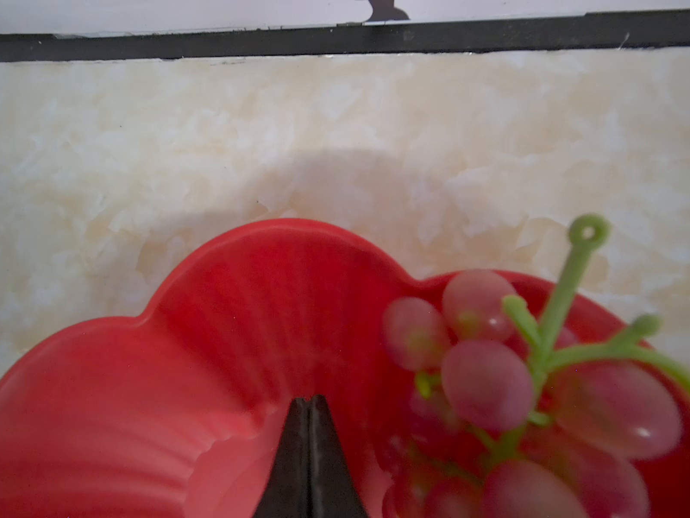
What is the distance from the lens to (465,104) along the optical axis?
6.15 inches

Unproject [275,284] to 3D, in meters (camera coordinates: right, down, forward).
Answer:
(-0.025, 0.008, 0.100)

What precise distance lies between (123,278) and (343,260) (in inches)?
4.93

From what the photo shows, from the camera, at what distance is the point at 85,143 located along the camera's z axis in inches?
6.10

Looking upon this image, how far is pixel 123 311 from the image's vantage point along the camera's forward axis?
13.7 centimetres

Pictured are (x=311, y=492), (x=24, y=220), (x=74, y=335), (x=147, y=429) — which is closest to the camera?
(x=311, y=492)

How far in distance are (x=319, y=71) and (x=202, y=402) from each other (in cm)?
16.8

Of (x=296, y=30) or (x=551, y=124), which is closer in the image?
(x=551, y=124)

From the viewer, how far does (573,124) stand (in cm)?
15.4

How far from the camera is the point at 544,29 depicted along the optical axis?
0.182 metres

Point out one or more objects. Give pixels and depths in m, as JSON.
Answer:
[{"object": "red flower-shaped fruit bowl", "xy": [108, 381], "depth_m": 0.094}]

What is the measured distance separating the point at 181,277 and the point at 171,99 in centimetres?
13.0

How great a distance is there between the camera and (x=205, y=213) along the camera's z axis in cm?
14.6

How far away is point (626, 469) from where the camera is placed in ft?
0.236

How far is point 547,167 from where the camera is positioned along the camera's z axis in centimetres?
15.0

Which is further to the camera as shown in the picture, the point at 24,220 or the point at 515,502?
the point at 24,220

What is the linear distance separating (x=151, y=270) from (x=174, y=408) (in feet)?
0.221

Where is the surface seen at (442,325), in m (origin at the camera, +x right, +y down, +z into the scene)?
(0.025, 0.017, 0.083)
